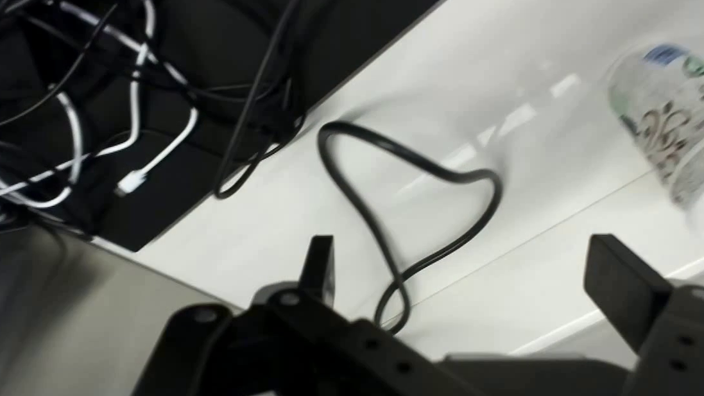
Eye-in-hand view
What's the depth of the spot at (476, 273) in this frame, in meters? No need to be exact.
0.54 meters.
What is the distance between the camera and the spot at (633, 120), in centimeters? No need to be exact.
33 centimeters.
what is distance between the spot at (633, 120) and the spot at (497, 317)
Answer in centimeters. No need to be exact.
36 centimeters.
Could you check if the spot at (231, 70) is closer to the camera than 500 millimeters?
Yes.
